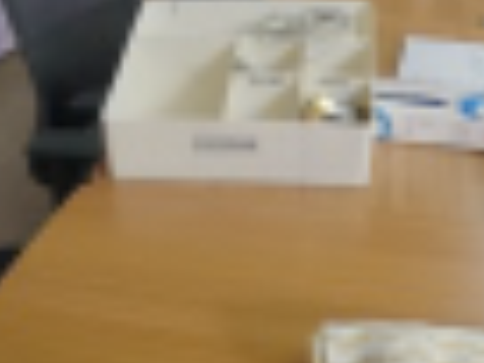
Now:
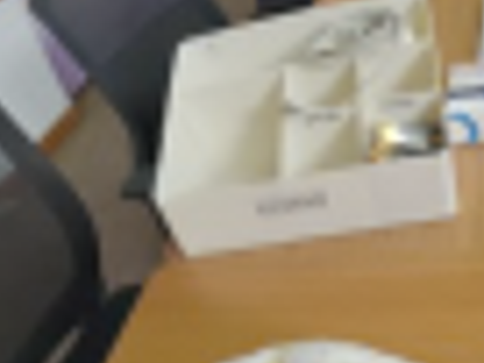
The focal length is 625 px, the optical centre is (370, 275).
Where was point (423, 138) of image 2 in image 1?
[351, 115]
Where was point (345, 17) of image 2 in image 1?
[297, 10]
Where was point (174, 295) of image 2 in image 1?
[99, 206]
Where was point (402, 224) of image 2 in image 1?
[317, 185]
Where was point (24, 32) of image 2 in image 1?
out of view
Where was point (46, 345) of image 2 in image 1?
out of view
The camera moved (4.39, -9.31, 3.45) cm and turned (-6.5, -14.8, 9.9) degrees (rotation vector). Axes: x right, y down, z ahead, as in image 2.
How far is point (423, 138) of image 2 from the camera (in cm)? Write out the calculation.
In image 1: (351, 115)
Lens distortion: small
With the camera's turn undone = (351, 115) rotated by (6.5, 14.8, -9.9) degrees = (481, 24)
Disparity in y = 24 − 138 = -114 px
Pixels from centre = 24 − 275 = -251 px
Depth = (focal length × move down − pixels from centre × move ahead) ÷ disparity = (625 × (-9.31) − (-251) × 3.45) ÷ (-114) = (-5818.75 − (-865.95)) ÷ (-114) = -4952.8 ÷ (-114) = 43.4 cm
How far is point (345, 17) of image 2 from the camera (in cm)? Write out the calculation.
In image 1: (297, 10)
Lens distortion: too large to triangulate
Depth by eye ≈ 48.8 cm
